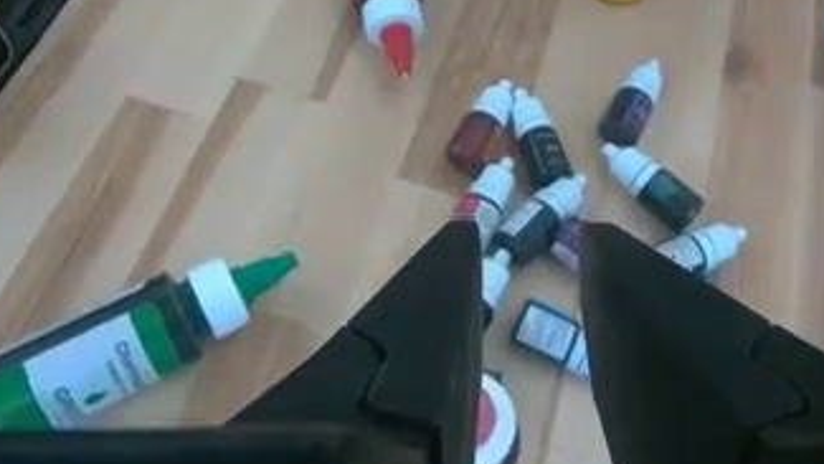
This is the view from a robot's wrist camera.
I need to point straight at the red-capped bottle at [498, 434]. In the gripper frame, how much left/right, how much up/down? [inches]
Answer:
0.1 right and 3.9 down
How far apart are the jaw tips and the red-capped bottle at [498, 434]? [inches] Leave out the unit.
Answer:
4.9
